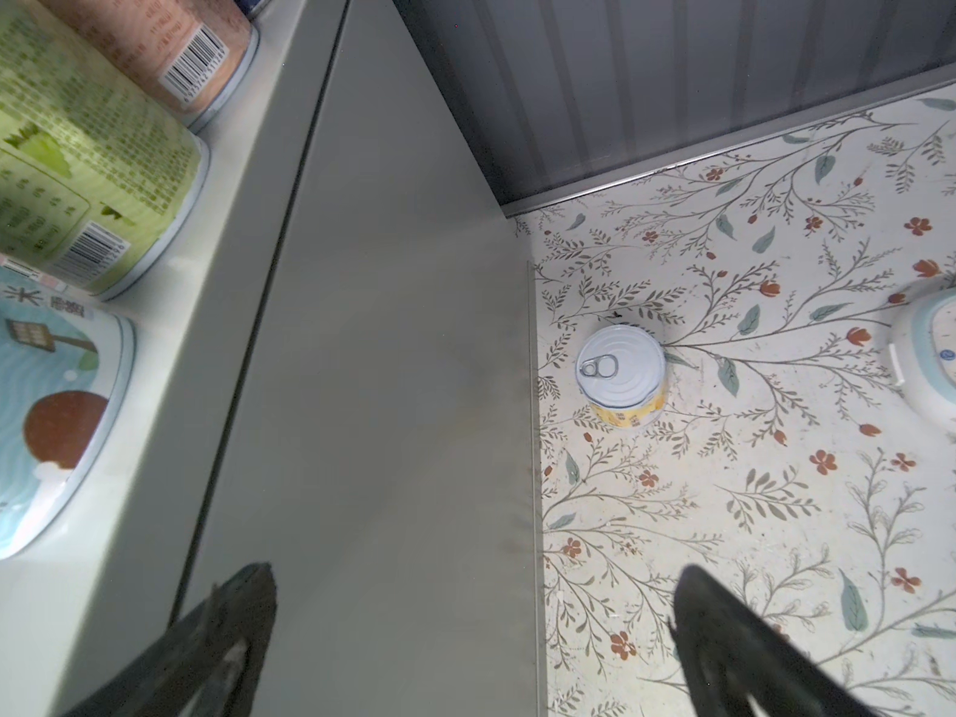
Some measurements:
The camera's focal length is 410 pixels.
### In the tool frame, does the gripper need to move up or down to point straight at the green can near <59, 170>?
up

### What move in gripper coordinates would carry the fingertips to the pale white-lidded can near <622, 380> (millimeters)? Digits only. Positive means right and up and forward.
(132, -89, 242)

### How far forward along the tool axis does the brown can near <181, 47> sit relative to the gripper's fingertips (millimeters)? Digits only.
134

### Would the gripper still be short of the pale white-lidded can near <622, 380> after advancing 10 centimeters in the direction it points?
Yes

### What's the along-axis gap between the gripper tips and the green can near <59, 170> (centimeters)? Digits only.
7.5

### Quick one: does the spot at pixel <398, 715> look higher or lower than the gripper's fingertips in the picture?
Lower

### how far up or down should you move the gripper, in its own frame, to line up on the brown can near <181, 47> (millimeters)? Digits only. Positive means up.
117

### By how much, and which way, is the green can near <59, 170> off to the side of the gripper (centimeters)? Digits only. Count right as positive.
-12.4

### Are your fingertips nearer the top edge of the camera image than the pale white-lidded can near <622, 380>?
No

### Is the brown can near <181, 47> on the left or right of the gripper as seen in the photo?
left

